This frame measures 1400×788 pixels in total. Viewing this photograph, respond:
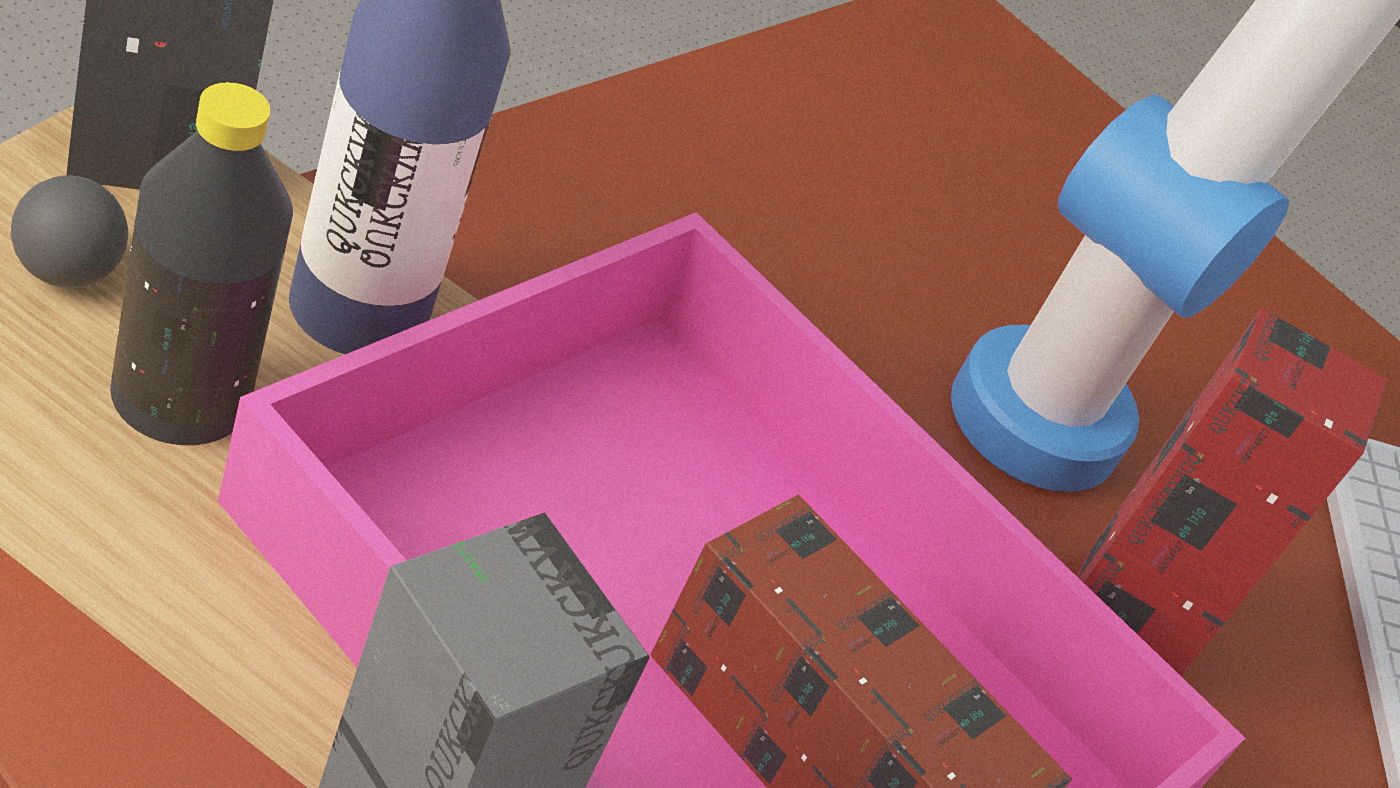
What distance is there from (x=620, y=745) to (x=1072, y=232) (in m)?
0.561

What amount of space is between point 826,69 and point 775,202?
163 millimetres

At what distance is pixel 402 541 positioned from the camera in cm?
96.3

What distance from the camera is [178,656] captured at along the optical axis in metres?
0.883

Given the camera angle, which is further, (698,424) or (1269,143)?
(698,424)

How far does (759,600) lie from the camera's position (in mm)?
888

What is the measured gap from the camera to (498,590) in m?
0.718

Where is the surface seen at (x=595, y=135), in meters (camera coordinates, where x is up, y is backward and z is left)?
(0.161, -1.232, 0.065)

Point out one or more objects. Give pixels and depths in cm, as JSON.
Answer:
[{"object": "bottle", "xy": [202, 275], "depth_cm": 88.5}]

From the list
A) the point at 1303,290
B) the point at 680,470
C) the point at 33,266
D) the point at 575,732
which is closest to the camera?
the point at 575,732

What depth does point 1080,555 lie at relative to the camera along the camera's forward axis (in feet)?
3.640

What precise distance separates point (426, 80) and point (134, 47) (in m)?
0.188

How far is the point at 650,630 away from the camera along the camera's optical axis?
973 millimetres

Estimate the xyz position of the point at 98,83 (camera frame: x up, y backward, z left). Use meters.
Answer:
(0.160, -1.019, 0.310)

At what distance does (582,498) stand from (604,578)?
5.1cm

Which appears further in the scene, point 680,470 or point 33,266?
point 680,470

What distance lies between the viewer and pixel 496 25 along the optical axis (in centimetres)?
92.5

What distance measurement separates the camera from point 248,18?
1002mm
